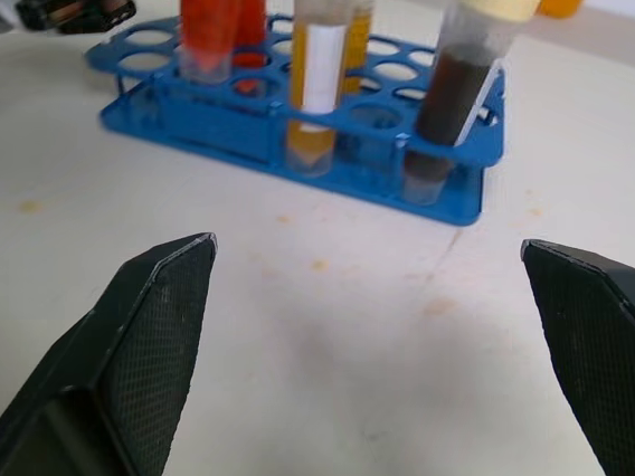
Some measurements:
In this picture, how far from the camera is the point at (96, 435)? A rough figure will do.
6 centimetres.
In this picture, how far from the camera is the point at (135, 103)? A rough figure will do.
30 centimetres.
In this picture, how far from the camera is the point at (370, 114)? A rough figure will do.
26 centimetres.
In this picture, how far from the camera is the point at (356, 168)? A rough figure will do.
27 centimetres.
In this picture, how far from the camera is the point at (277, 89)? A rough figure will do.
26 centimetres.
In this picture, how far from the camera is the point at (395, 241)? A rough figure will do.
25 centimetres.
